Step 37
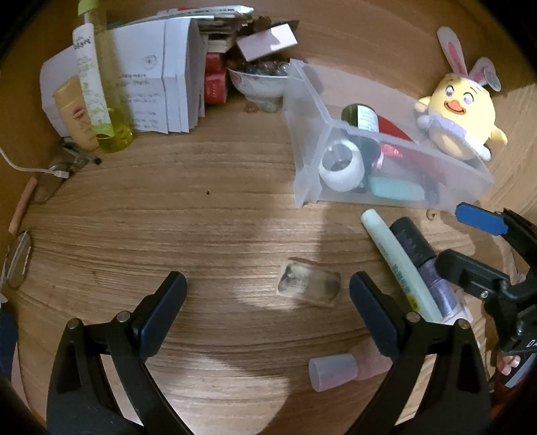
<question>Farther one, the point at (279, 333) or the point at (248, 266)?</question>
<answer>the point at (248, 266)</answer>
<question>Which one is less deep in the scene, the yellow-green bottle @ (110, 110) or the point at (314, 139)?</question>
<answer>the point at (314, 139)</answer>
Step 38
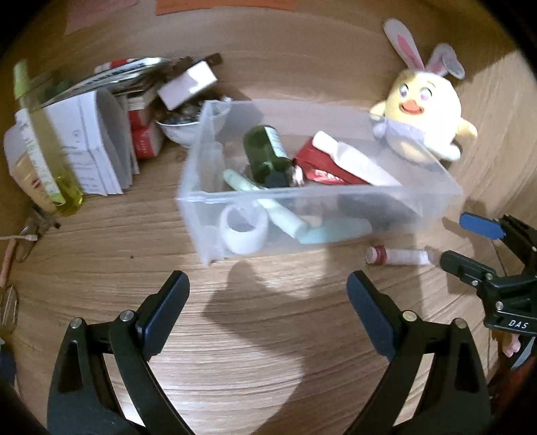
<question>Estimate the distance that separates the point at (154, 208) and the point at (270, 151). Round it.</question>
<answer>0.13 m</answer>
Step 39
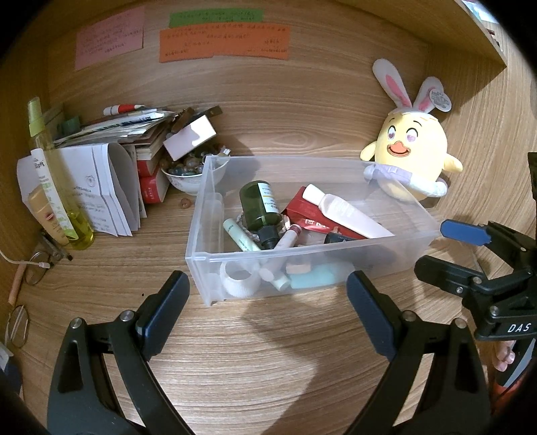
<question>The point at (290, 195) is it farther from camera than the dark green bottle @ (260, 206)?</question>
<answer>yes</answer>
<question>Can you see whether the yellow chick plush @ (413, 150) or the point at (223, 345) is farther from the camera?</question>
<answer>the yellow chick plush @ (413, 150)</answer>
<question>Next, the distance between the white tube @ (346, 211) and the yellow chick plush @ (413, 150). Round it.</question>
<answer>0.18 m</answer>
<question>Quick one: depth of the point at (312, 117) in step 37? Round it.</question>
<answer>0.12 m</answer>
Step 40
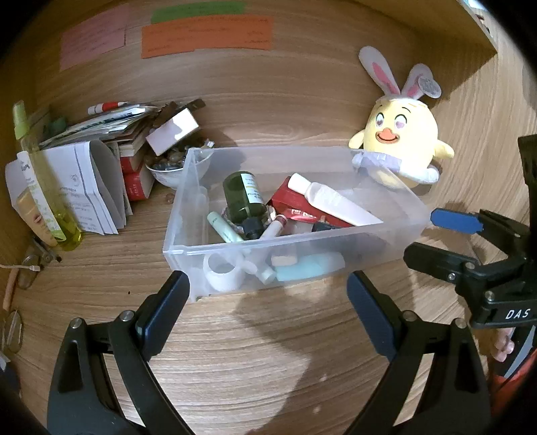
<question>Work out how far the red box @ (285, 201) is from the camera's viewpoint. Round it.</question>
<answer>0.24 m</answer>
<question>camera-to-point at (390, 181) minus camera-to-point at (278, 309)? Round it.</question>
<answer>0.06 m</answer>
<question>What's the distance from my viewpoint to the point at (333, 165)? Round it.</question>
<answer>0.29 m</answer>
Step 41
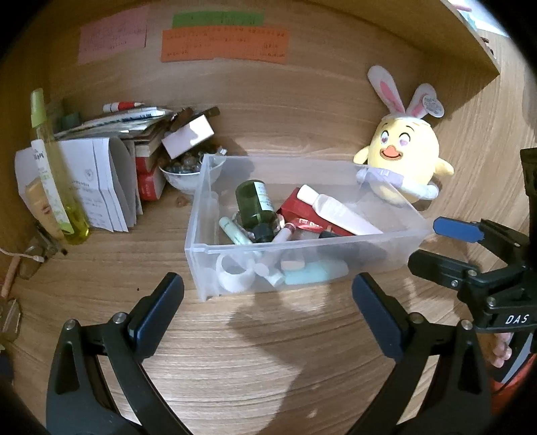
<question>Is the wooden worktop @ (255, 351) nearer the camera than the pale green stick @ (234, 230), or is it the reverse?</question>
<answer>the wooden worktop</answer>
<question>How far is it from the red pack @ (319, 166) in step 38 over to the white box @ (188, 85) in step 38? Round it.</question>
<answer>0.19 m</answer>
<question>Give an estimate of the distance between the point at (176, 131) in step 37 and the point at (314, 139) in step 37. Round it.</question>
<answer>0.16 m</answer>
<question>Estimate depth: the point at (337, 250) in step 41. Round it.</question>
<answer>0.16 m</answer>
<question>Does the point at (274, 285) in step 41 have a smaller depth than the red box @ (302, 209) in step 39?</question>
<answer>yes</answer>
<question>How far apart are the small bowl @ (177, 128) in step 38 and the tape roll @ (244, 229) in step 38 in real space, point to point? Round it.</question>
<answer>0.17 m</answer>
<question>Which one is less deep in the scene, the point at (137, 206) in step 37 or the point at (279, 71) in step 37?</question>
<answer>the point at (137, 206) in step 37</answer>
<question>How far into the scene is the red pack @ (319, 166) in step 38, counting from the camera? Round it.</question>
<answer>0.21 m</answer>
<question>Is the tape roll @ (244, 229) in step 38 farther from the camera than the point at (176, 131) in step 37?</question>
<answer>no</answer>
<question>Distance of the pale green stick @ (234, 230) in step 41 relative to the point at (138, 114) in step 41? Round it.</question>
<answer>0.19 m</answer>
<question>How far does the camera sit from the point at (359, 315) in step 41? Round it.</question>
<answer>0.18 m</answer>
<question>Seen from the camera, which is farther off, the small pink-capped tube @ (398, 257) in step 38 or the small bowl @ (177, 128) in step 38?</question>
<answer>the small bowl</answer>
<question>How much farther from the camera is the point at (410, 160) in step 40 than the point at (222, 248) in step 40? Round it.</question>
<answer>0.13 m</answer>
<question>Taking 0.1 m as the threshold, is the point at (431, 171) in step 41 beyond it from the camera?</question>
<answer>yes</answer>
